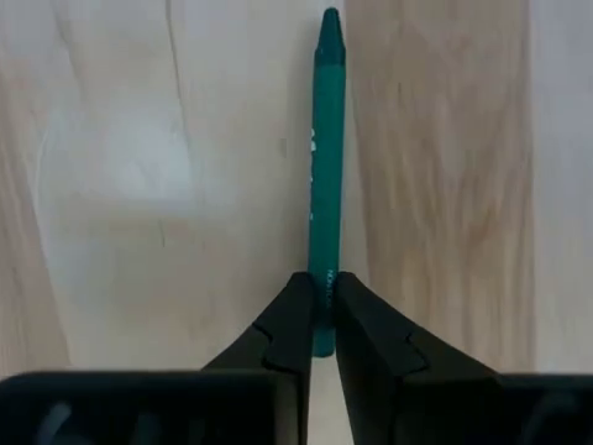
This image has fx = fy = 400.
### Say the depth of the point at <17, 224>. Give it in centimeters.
9.1 centimeters

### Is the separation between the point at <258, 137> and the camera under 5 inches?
yep

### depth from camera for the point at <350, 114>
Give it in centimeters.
8.8 centimeters

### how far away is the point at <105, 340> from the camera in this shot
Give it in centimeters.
9.9 centimeters

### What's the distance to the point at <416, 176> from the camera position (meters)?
0.092 meters

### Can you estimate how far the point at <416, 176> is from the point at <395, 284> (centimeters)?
2.7 centimeters

